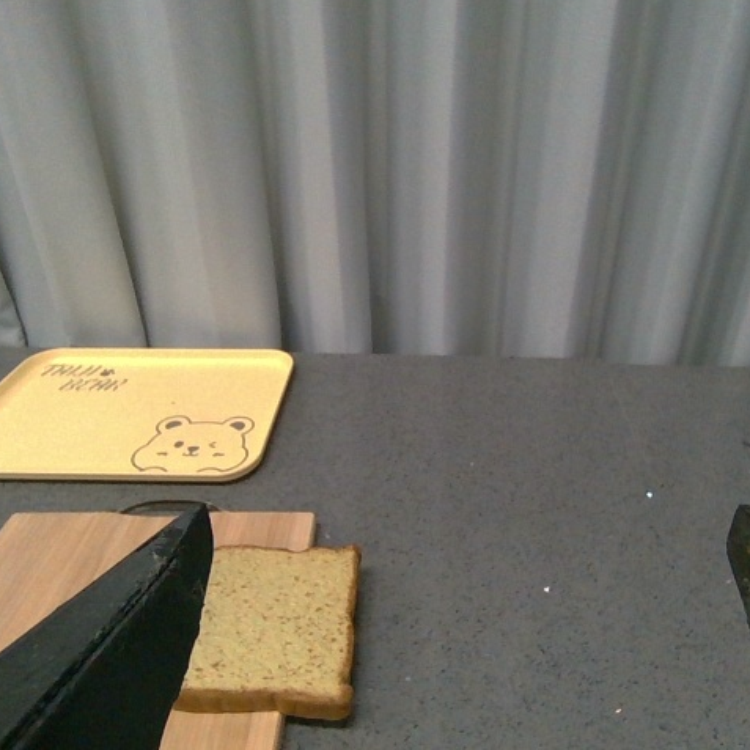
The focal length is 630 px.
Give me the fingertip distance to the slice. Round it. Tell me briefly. 32 centimetres away.
